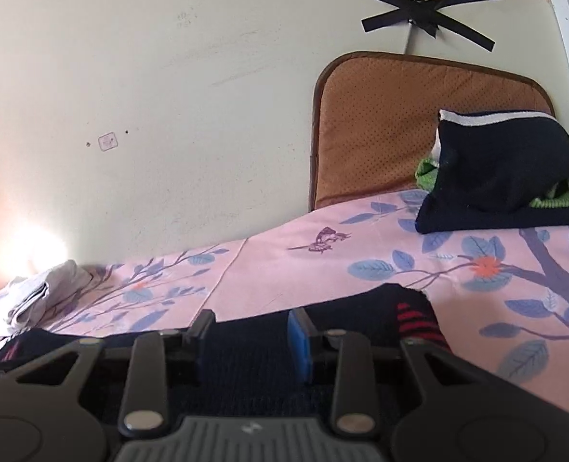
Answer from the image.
Relative to the camera, the crumpled white cloth located at 32,299 sits at a depth of 432 mm.
Measured from the camera, the brown cushion located at 374,135 is 460 mm away.
When the point at 29,199 and the point at 465,46 are compared by distance to the camera, the closer is the point at 465,46.
From where the picture was taken, the point at 86,291 is about 522 mm away.
The straight-line distance between the brown cushion located at 374,135 and the point at 327,199 is 111 mm.
